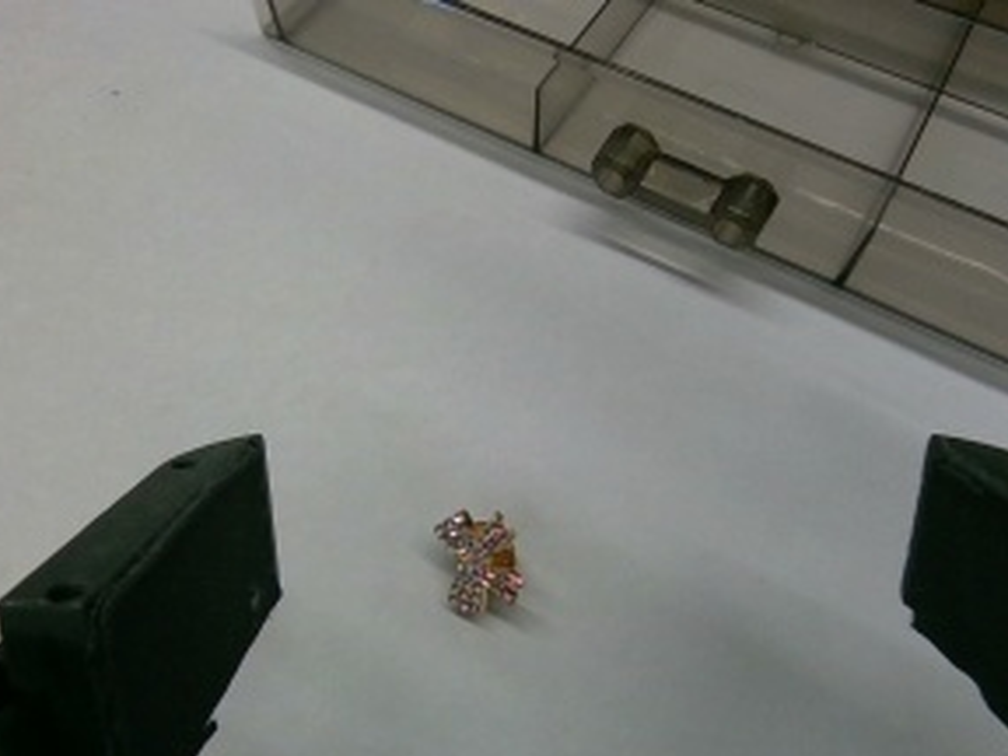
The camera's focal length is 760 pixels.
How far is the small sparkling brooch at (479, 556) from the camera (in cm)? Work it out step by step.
True span ~ 1.5 cm
Opposite edges: (471, 516), (489, 606)
Span in pixels = sqrt((489 - 471)**2 + (606 - 516)**2) = 92 px
Depth = focal length * true span / span in pixels = 760 * 1.5 / 92 = 12.4 cm
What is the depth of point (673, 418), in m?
0.142
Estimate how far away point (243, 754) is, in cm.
11.4
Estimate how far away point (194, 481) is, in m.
0.078
